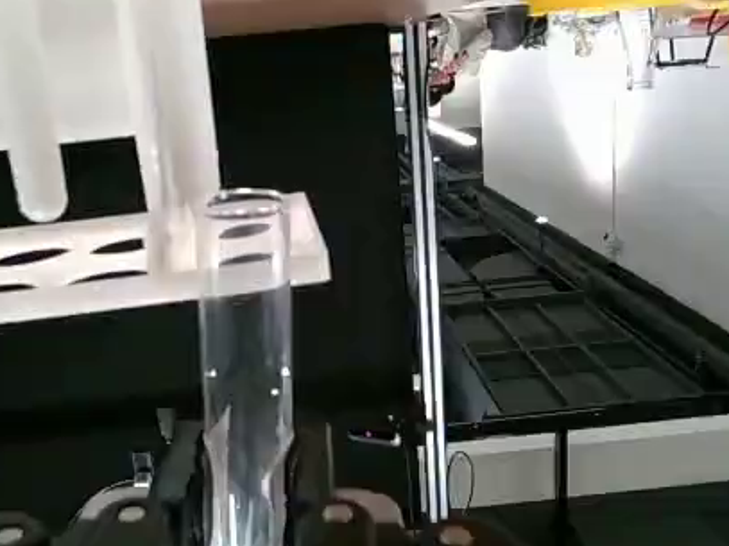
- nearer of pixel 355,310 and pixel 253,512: pixel 253,512
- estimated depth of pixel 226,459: 0.14 m
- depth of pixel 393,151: 1.41 m
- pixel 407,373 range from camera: 1.55 m
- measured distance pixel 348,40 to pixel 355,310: 0.56 m
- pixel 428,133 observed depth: 1.38 m
